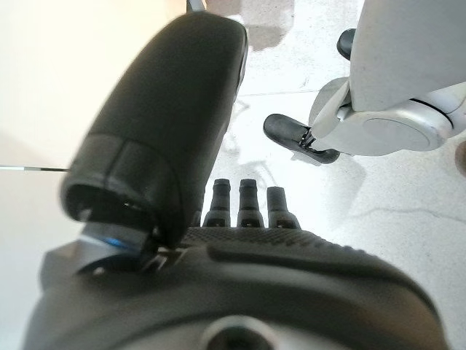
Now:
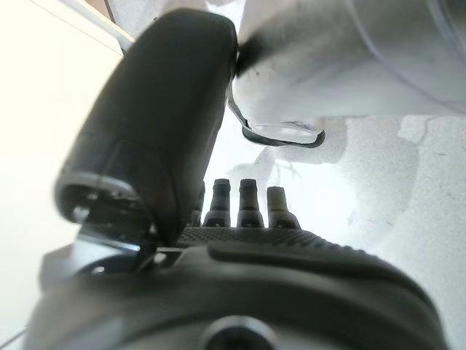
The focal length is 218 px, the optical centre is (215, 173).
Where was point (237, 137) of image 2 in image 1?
[256, 127]
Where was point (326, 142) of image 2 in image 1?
[339, 164]
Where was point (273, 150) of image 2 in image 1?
[285, 153]
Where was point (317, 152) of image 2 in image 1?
[326, 171]
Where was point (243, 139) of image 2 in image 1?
[261, 131]
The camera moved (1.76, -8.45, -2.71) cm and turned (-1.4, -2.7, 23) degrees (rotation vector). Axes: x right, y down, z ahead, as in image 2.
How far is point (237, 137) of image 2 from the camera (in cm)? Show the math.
Same point in image 1: (256, 127)
Lens distortion: small
With the camera's turn undone = (256, 127) rotated by (1.4, 2.7, -23) degrees = (244, 107)
Disparity in y = 107 − 137 = -30 px
Pixels from centre = 107 − 173 = -66 px
Depth = (focal length × move down − pixels from centre × move ahead) / disparity = (218 × (-8.45) − (-66) × (-2.71)) / (-30) = (-1842.1 − 178.86) / (-30) = -2020.96 / (-30) = 67.4 cm
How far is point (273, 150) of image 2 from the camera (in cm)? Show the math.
Same point in image 1: (285, 153)
Lens distortion: small
With the camera's turn undone = (285, 153) rotated by (1.4, 2.7, -23) degrees = (282, 119)
Disparity in y = 119 − 150 = -31 px
Pixels from centre = 119 − 173 = -54 px
Depth = (focal length × move down − pixels from centre × move ahead) / disparity = (218 × (-8.45) − (-54) × (-2.71)) / (-31) = (-1842.1 − 146.34) / (-31) = -1988.44 / (-31) = 64.1 cm
